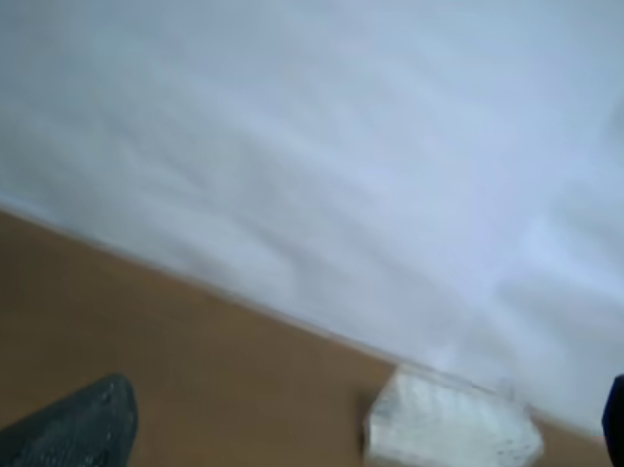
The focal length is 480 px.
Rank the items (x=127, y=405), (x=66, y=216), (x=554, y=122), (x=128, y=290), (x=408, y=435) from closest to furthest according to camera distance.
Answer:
1. (x=127, y=405)
2. (x=408, y=435)
3. (x=554, y=122)
4. (x=128, y=290)
5. (x=66, y=216)

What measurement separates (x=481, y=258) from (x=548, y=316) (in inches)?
5.48

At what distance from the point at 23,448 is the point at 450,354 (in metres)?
0.68

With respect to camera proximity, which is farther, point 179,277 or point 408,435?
point 179,277

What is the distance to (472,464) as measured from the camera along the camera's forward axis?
1.702ft

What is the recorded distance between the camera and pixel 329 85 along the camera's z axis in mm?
554

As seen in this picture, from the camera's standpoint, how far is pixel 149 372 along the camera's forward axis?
0.52 meters

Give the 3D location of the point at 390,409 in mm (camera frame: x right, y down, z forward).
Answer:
(85, 189, 511)

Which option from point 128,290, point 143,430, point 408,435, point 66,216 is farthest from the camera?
point 66,216

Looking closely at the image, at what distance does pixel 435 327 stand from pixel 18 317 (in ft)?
1.62

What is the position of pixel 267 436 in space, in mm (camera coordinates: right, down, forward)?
(-44, 209, 505)

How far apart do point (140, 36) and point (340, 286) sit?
1.259ft

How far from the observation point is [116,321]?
563 mm

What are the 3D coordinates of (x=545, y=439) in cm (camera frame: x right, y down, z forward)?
(34.5, 30.5, 67.6)

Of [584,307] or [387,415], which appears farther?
[584,307]

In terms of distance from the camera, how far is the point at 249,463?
1.539 feet

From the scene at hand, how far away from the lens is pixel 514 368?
0.69 metres

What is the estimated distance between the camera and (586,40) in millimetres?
512

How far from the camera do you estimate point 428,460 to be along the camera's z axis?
0.52 meters

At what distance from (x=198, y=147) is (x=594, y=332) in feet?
1.96

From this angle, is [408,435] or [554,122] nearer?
[408,435]

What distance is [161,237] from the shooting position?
25.69 inches

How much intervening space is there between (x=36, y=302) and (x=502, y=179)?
54.7 cm
